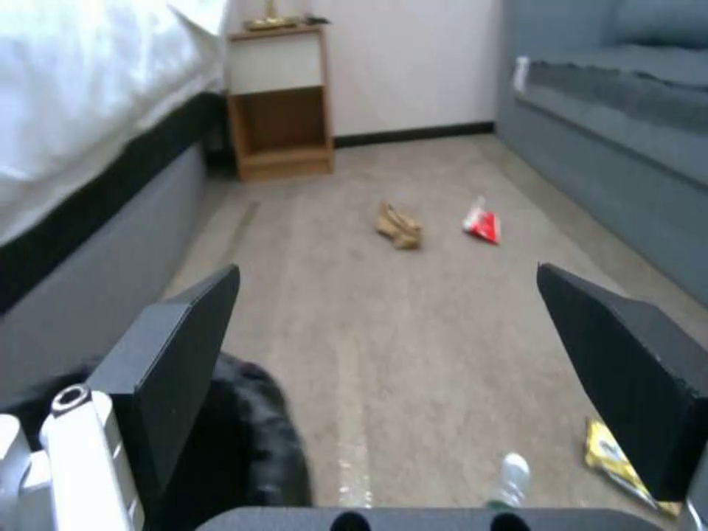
**Need to know the nearer one: the surface at (108,317) or the surface at (521,71).**
the surface at (108,317)

**Between the surface at (596,228) and the surface at (553,130), which is nearer the lens?**
the surface at (596,228)

**Can you tell how far the surface at (324,181) is from the camera?**
about 1.50 meters

**Where along the depth axis is the surface at (422,191), counting from the camera?**
about 1.34 meters

